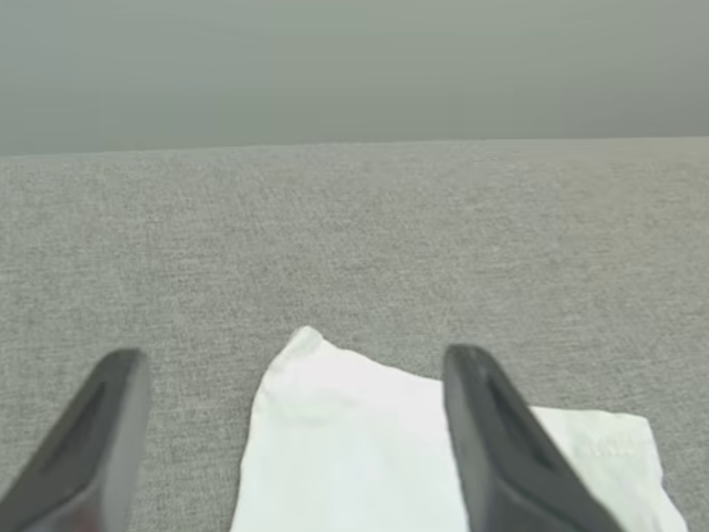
what is distance of the spot at 595,528 to the camera
=> 3.0 in
Looking at this photo, what's the depth of the spot at 60,505?
=> 2.9 in
Please report the distance between the lens and the spot at 540,497.
=> 3.1 in
Roughly how far is the spot at 60,505 from the spot at 453,213 in the actual scene?
=> 10.9 in
dist the spot at 648,453 to the spot at 300,453?
=> 4.4 in
closest to cam between the spot at 300,453 and the spot at 118,80?
=> the spot at 300,453
